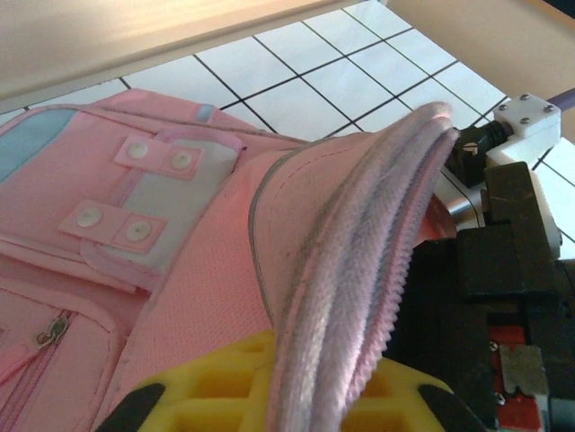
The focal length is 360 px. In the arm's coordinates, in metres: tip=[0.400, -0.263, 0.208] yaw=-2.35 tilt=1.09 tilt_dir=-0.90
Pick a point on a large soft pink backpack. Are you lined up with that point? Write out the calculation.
Large soft pink backpack: at (171, 229)
Going straight down, the gripper lands at: (291, 347)
Gap right in the picture ≈ -0.059 m
Gap up in the picture ≈ 0.128 m
Picture right, in the arm's axes = (cos(yaw), sin(yaw)) = (cos(-2.35), sin(-2.35)) = (-0.703, -0.711)
Picture up, in the arm's axes = (-sin(yaw), cos(yaw)) = (0.711, -0.703)
Move = gap right × picture right + gap up × picture up = -0.059 × (-0.703, -0.711) + 0.128 × (0.711, -0.703) = (0.132, -0.048) m
Goal = tip + move = (0.400, -0.263) + (0.132, -0.048) = (0.532, -0.311) m
Distance to move = √(0.132² + (-0.048)²) = 0.140 m
Lined up (within 0.02 m)? 0.140 ≥ 0.02, so no
